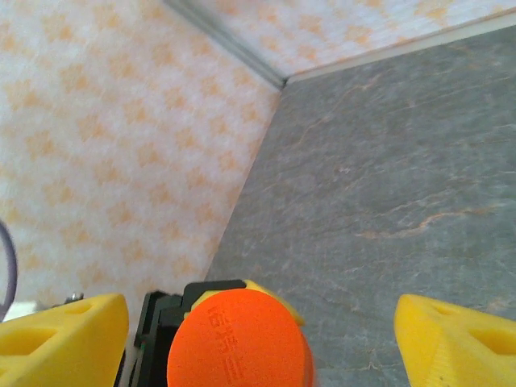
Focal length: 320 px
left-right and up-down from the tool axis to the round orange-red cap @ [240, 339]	Left 0.8 cm and down 2.5 cm.
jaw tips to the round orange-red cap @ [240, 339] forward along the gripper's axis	1.0 cm.
